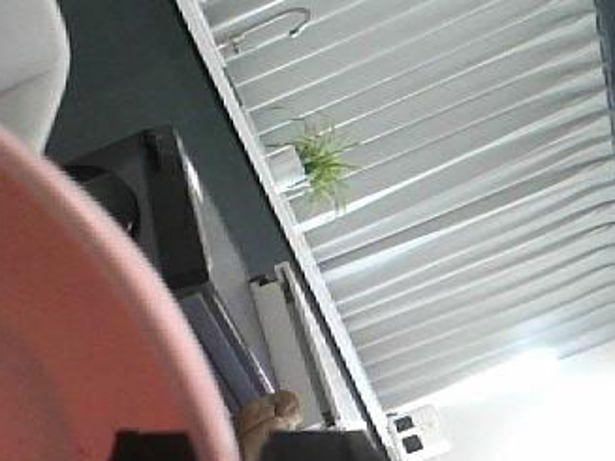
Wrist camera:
Operator: Does the point at column 38, row 127 appear deeper in the image than the point at column 164, row 386?
Robot: yep
Operator: Does the point at column 47, row 360 appear deeper in the image than the point at column 286, row 448?
Robot: yep
Operator: Checking: how far is the point at column 51, row 375 from the point at column 38, row 127 (mm)?
Robot: 960 millimeters
Operator: What is the depth value of the point at column 51, row 375 (mm)?
Robot: 148 millimeters
Operator: How far back from the lens is the point at column 63, row 302 (mm)?
Robot: 138 millimeters
Operator: What depth does the camera see the point at column 143, row 401 at (mm)?
Robot: 136 millimeters
Operator: Length of the straight line joining the point at column 143, row 401 and the point at column 286, row 448 (mm)?
Robot: 36 millimeters
